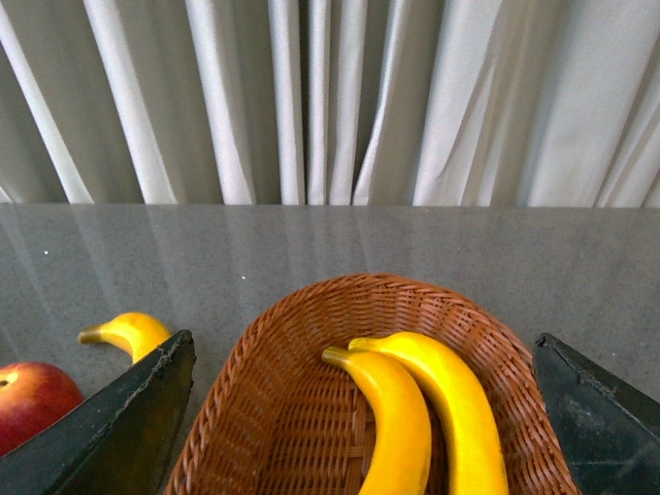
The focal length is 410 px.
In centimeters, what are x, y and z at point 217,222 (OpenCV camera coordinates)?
(-17.4, -4.7, 63.5)

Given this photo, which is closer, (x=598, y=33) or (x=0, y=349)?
(x=0, y=349)

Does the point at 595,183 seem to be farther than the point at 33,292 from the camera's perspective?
Yes

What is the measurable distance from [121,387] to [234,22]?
588 millimetres

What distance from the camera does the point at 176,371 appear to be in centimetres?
8.7

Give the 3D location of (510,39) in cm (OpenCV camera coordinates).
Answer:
(22.8, -26.8, 51.2)

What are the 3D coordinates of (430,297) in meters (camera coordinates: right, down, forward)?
(0.093, 0.042, 0.380)

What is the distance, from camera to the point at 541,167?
62.8cm

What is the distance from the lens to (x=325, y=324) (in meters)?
0.390

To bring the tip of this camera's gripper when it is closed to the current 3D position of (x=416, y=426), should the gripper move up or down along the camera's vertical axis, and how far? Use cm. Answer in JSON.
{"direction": "down", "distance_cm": 9.8}

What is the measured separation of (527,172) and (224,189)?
1.609ft

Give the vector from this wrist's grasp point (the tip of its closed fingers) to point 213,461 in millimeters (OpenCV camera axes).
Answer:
(-82, 112, 161)

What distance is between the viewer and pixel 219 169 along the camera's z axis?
662 mm

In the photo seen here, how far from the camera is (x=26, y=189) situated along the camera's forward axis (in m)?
0.691

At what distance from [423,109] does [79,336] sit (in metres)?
0.521

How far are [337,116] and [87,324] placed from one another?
0.412m

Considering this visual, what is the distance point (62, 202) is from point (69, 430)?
79.3 centimetres

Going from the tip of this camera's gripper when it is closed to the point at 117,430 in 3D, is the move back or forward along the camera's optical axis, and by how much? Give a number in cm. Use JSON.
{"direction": "back", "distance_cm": 3.2}

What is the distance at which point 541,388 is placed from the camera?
97mm

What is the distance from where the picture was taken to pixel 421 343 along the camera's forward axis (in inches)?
13.60

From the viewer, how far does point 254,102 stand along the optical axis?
2.020 feet

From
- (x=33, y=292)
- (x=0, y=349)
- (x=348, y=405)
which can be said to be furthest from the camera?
(x=33, y=292)

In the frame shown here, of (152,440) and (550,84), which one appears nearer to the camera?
(152,440)

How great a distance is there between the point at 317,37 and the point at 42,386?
0.472 meters

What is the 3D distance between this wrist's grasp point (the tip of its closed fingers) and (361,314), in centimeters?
30.1

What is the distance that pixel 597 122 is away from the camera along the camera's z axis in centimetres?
56.7

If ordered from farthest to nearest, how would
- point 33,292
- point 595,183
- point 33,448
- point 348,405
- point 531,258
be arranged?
point 595,183, point 531,258, point 33,292, point 348,405, point 33,448
